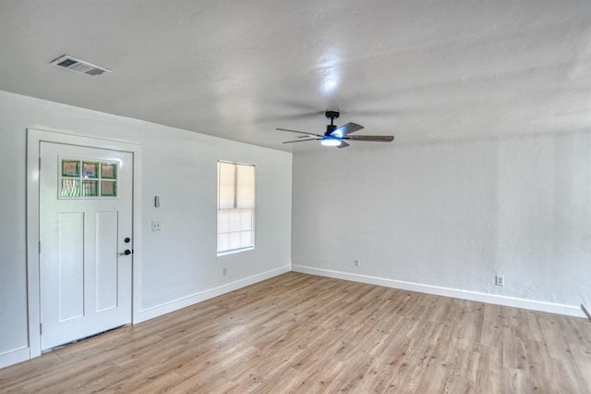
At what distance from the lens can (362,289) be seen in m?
5.56

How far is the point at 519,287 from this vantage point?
470cm

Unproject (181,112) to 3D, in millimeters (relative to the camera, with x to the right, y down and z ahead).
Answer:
(-1259, -932, 3545)

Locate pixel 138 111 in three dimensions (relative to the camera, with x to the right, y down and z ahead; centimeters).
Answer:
(-174, -94, 354)

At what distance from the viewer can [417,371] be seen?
9.75 feet

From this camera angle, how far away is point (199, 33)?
180 centimetres

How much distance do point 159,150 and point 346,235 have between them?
3.64 metres

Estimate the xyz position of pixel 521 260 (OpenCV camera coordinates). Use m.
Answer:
(3.30, 0.92, 4.69)

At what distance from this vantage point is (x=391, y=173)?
5.68m

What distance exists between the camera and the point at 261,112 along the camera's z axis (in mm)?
3479

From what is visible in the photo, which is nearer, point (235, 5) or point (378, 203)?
point (235, 5)

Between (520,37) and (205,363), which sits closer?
(520,37)

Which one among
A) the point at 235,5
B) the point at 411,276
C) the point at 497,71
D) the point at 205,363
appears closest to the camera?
the point at 235,5

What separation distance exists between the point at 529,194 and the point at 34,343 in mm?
6292

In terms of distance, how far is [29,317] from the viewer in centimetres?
310

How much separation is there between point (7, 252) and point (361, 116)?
3.75 meters

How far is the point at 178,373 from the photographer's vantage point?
2.90m

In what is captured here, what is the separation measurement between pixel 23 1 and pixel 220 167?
380 cm

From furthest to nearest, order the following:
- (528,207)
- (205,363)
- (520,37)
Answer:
(528,207) → (205,363) → (520,37)

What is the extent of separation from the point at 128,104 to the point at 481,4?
313cm

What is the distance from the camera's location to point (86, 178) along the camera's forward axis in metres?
3.55

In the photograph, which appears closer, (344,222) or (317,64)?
(317,64)

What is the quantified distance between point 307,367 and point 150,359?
154 centimetres
